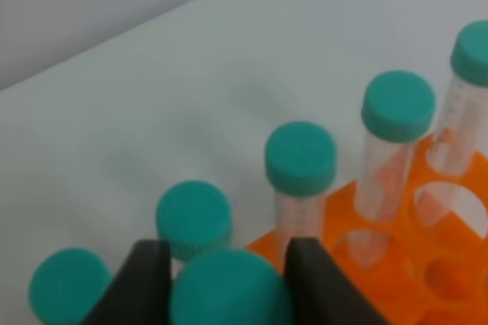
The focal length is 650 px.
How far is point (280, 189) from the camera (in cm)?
20.6
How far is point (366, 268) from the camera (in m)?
0.291
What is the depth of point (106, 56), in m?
0.417
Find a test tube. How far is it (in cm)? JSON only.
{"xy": [229, 310], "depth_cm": 10.4}
